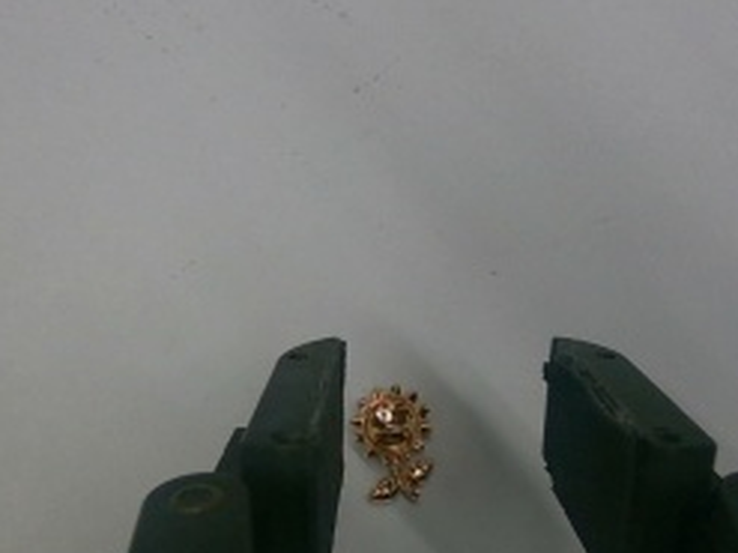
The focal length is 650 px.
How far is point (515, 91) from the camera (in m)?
0.136
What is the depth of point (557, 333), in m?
0.128
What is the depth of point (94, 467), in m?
0.126
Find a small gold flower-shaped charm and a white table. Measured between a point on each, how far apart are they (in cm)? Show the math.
Small gold flower-shaped charm: at (392, 440), depth: about 12.4 cm
White table: at (52, 174), depth: about 13.6 cm
Difference across the image: about 9.0 cm
Depth difference = 13.6 - 12.4 = 1.2 cm
Straight-line distance = sqrt(difference across the image^2 + depth difference^2) = sqrt(9.0^2 + 1.2^2) = 9.1 cm
